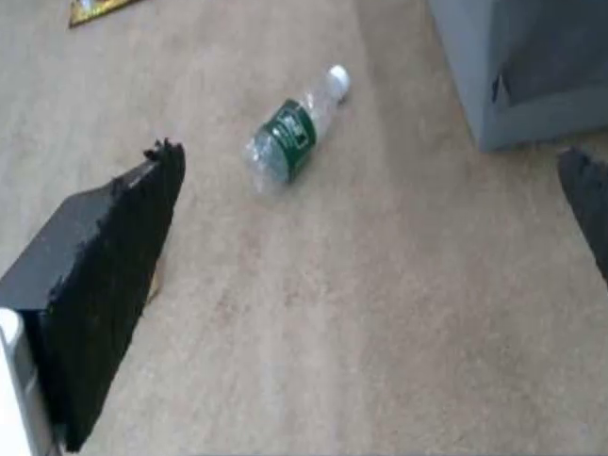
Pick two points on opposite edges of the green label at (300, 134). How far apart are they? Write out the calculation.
Actual size: about 4.9 cm
Edge pixels: (279, 145), (314, 128)
Size in the image = sqrt((314 - 279)^2 + (145 - 128)^2) = 39 px
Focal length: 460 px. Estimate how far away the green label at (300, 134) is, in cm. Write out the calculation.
Distance from the camera = focal length * actual size / size in the image = 460 * 4.9 / 39 = 57.8 cm
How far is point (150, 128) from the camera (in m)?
0.695
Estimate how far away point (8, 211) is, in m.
0.645
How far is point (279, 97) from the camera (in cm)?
68.7
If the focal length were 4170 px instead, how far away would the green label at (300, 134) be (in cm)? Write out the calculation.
Distance from the camera = focal length * actual size / size in the image = 4170 * 4.9 / 39 = 523.9 cm
